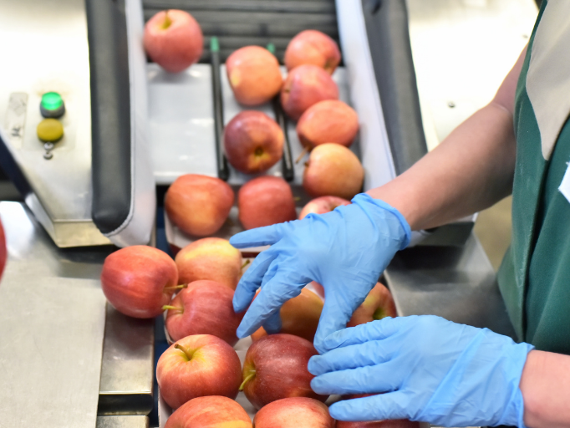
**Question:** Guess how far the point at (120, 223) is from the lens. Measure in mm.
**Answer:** Approximately 762 mm.

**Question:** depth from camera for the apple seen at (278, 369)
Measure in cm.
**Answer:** Approximately 65.6 cm.

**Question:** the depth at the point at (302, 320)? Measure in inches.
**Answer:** Approximately 28.6 in.

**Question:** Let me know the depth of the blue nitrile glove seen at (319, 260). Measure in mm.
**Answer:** Approximately 688 mm.

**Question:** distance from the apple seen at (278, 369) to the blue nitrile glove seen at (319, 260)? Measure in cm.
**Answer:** Approximately 10.6 cm.

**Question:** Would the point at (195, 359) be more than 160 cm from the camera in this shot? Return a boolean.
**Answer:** False

